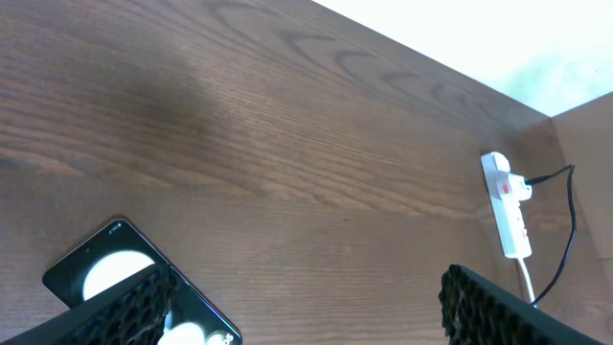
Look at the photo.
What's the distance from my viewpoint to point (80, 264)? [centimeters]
That's 24.9 cm.

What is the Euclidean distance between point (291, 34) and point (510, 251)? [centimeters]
Around 53.5 cm, point to point.

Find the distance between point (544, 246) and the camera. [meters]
About 0.660 m from the camera.

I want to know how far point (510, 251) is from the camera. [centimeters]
The depth is 56.3 cm.

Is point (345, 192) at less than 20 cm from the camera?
No.

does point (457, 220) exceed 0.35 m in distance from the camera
Yes.

